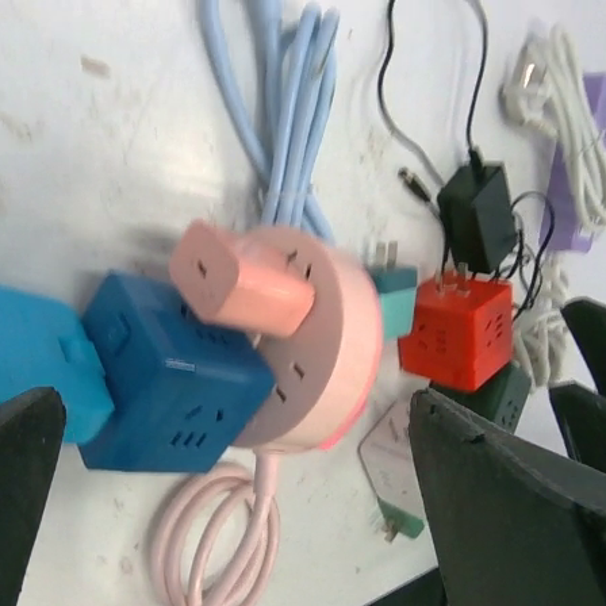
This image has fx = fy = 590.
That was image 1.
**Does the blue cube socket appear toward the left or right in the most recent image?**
left

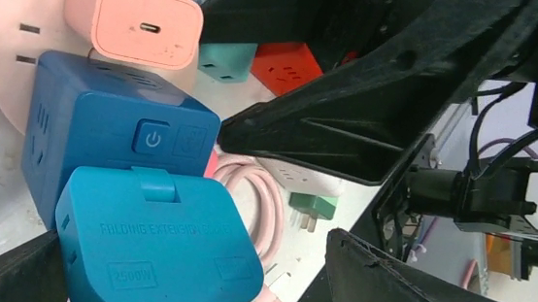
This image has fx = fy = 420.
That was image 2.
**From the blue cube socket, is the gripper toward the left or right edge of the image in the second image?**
right

